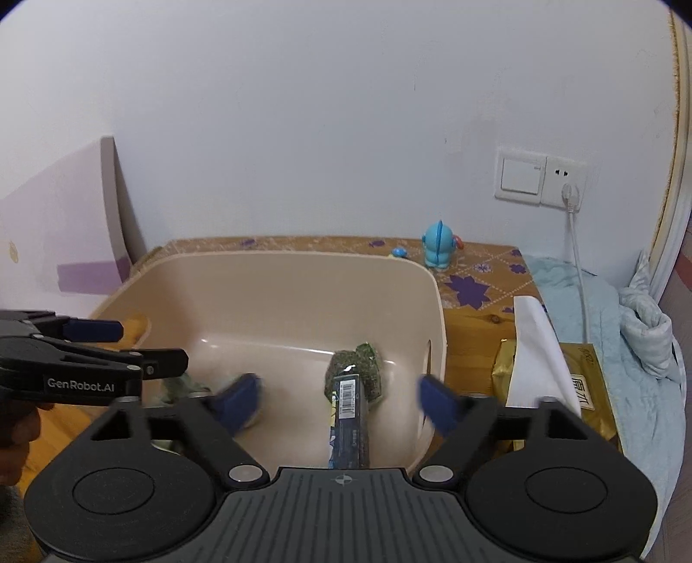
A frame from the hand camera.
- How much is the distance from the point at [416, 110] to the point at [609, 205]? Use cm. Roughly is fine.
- 40 centimetres or so.
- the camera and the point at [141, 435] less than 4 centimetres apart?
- No.
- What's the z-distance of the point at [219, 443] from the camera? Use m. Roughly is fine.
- Maybe 0.07 metres.
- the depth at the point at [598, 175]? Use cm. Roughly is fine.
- Depth: 40 centimetres.
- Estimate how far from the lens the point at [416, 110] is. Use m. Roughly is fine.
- Maybe 0.43 metres.
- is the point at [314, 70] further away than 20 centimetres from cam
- Yes.
